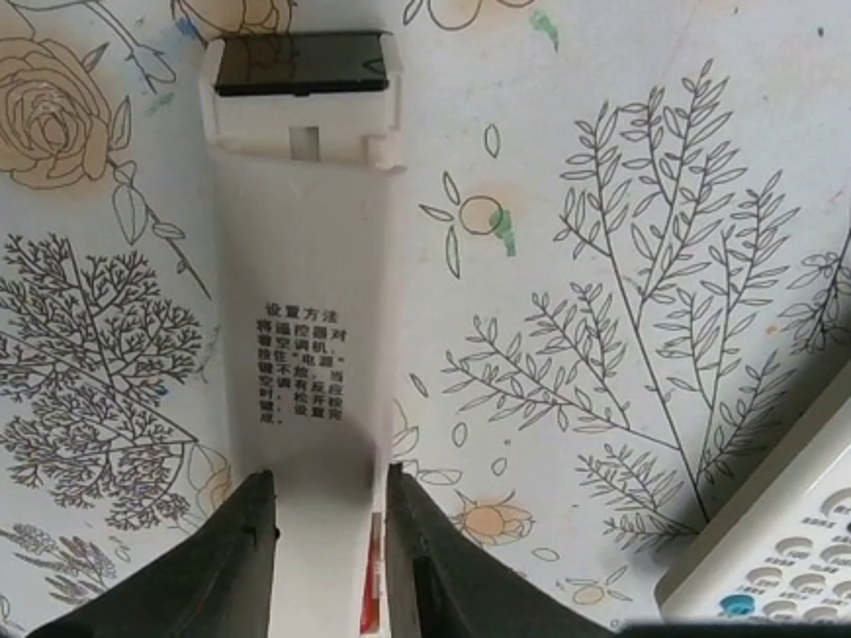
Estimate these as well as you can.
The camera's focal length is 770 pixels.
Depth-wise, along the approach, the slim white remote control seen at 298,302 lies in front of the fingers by 0.8 centimetres.
